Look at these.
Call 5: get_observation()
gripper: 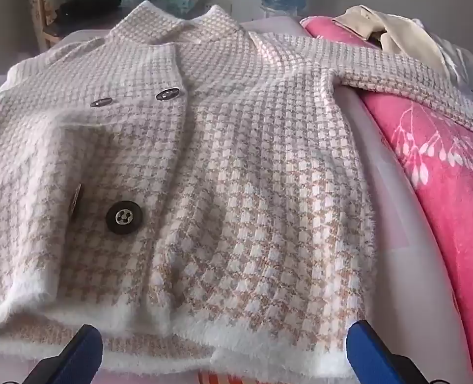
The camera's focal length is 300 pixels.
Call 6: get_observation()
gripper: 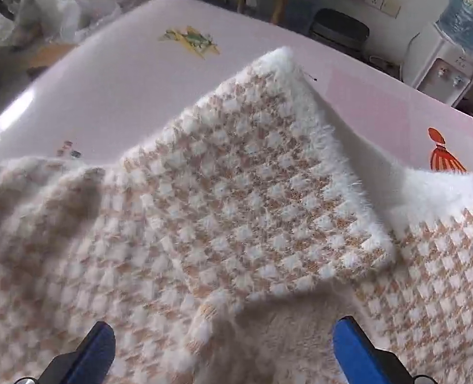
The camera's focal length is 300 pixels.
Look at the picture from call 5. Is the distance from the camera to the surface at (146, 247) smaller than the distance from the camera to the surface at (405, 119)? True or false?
True
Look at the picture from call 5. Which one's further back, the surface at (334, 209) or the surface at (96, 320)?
The surface at (334, 209)
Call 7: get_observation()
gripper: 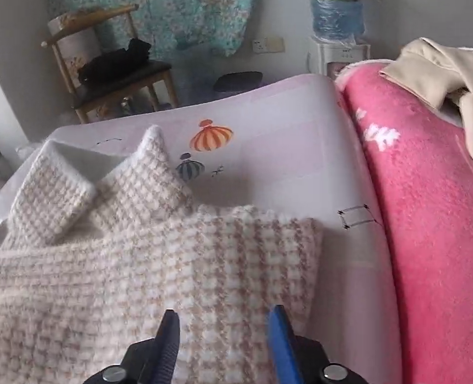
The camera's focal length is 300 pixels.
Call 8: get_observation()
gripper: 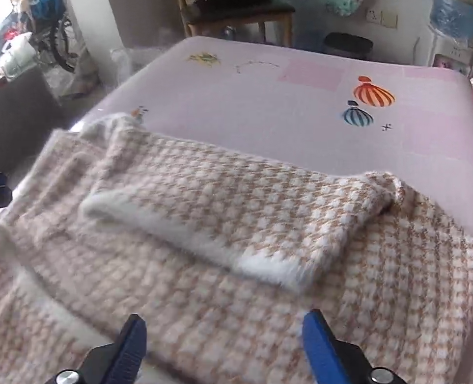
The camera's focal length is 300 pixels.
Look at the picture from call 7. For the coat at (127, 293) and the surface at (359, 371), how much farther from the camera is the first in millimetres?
47 millimeters
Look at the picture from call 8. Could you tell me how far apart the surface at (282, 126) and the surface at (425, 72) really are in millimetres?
304 millimeters
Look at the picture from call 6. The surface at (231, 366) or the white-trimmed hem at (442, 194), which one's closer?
The surface at (231, 366)
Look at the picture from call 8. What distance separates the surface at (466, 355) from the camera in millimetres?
151 millimeters
